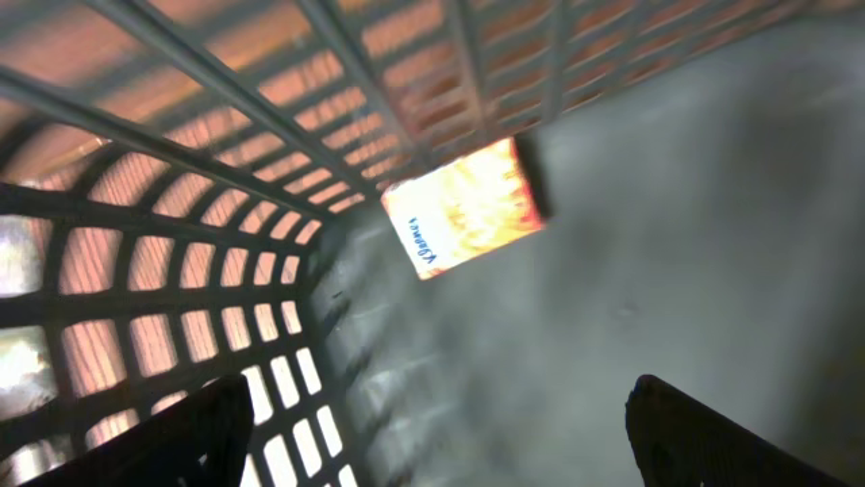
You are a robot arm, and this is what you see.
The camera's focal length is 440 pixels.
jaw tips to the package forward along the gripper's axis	5.6 inches
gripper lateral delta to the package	right by 0.6 inches
